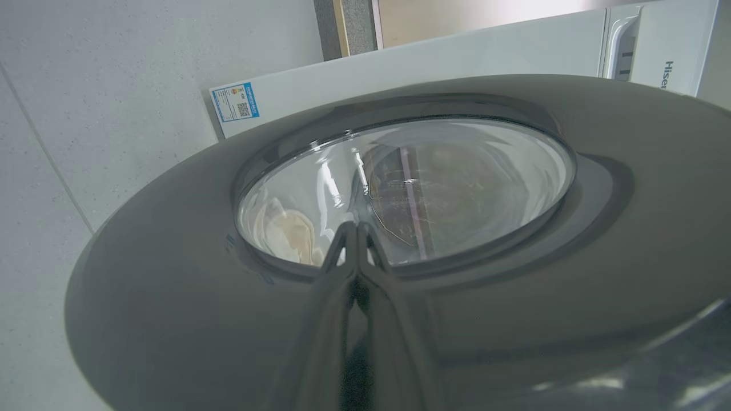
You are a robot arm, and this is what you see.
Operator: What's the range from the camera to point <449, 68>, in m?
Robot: Estimated at 0.403 metres.
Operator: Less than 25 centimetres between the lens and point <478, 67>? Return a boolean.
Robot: False
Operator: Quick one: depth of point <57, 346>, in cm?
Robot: Somewhere near 38.4 centimetres.
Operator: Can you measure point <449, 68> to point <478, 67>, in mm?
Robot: Best guess: 40 millimetres.
